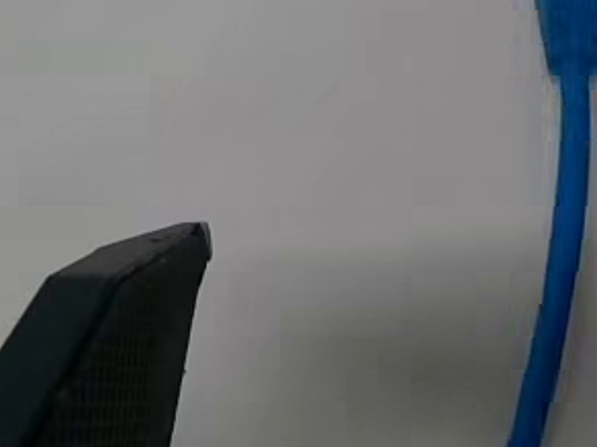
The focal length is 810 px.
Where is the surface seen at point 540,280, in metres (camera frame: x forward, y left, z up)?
(0.132, -0.041, -0.010)

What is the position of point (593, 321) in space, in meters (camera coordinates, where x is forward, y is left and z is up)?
(0.128, -0.049, -0.016)

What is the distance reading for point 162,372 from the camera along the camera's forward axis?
0.286 feet

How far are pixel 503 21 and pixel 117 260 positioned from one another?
10.2 centimetres

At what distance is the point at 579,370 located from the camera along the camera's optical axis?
0.12 m

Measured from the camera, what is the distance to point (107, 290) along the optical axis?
0.253ft

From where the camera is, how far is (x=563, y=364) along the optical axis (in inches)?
4.98

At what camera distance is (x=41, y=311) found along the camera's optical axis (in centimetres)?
7.5

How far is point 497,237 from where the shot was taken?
0.14m

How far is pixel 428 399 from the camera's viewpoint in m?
0.13

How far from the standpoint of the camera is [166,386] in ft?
0.29

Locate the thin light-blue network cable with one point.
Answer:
[553,360]
